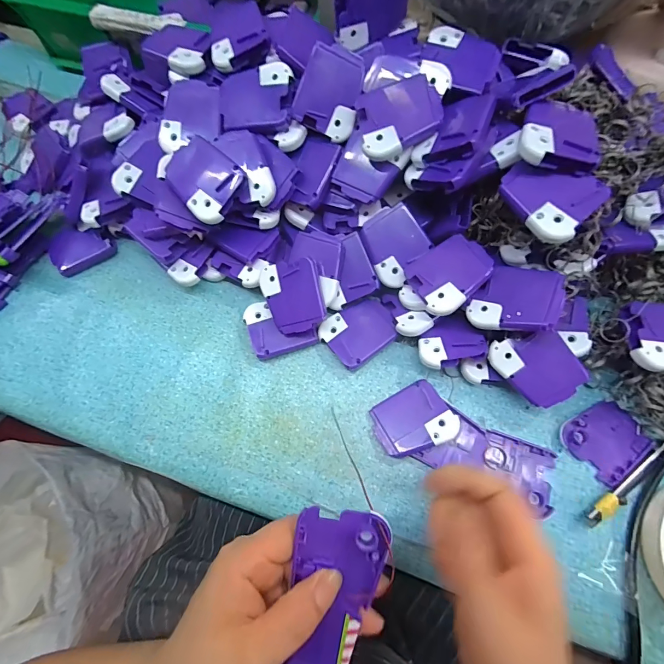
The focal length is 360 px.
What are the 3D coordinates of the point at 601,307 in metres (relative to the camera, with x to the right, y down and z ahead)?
(0.225, -0.021, 0.301)

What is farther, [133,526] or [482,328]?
[133,526]

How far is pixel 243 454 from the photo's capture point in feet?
0.989

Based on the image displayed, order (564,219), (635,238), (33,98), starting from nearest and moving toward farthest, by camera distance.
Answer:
1. (564,219)
2. (635,238)
3. (33,98)

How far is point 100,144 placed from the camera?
35.5cm

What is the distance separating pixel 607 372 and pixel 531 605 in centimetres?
21.4

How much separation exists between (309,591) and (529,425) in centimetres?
21.7

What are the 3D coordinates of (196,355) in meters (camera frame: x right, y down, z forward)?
(-0.123, 0.022, 0.329)

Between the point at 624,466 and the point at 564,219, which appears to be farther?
the point at 624,466

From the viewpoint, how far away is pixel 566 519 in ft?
0.907

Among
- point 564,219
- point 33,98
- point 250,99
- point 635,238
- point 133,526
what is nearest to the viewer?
point 564,219

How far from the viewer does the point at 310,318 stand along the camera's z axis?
0.306 metres

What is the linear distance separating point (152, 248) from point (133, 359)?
0.336 ft

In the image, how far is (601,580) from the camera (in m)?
0.260

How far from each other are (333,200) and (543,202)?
161 mm

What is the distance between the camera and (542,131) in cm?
24.3

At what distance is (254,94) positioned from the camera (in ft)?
0.992

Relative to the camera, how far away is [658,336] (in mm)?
263

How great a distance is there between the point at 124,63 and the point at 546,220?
426 millimetres

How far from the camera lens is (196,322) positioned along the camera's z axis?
0.341 metres

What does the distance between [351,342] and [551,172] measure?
19.2 centimetres

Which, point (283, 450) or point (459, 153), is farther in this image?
point (283, 450)

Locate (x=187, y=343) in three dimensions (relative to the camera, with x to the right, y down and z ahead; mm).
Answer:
(-133, 11, 333)
